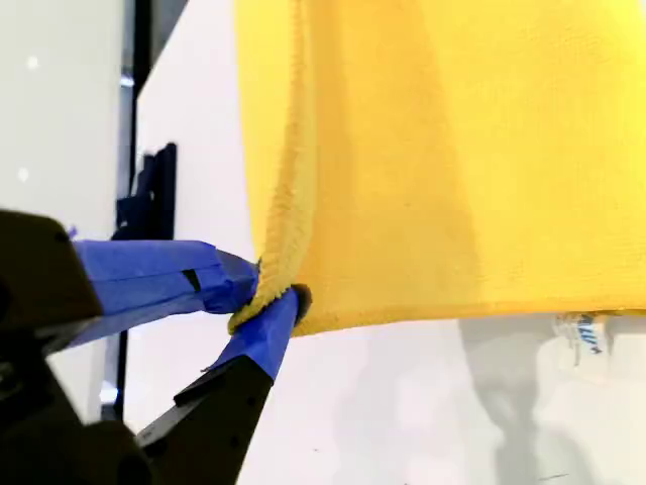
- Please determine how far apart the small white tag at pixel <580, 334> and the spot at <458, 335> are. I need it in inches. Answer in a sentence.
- Measured point to point, the small white tag at pixel <580, 334> and the spot at <458, 335> are 2.9in apart.
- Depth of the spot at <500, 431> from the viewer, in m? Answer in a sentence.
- The spot at <500, 431> lies at roughly 0.248m from the camera.
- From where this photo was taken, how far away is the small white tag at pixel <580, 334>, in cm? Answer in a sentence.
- The camera sees the small white tag at pixel <580, 334> at a depth of 21.6cm.
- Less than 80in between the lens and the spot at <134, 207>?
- Yes
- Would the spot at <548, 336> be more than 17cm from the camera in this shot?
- Yes
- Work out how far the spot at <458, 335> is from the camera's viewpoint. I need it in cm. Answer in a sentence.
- The spot at <458, 335> has a depth from the camera of 27.8cm.
